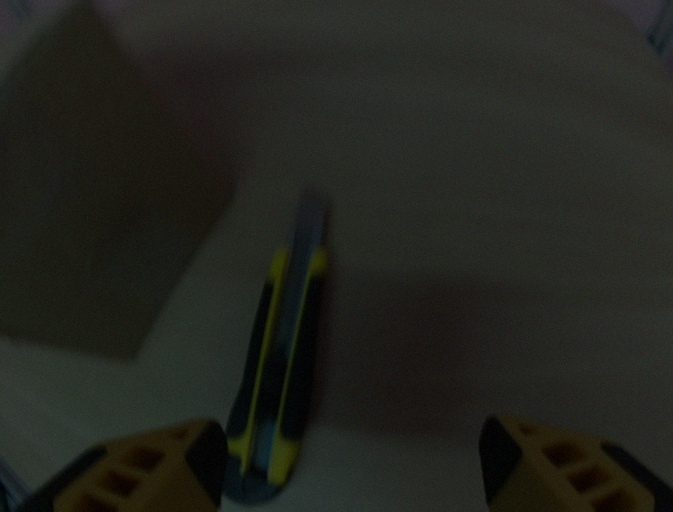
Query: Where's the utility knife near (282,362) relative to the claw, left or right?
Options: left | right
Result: left
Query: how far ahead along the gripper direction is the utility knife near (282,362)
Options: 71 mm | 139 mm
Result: 71 mm
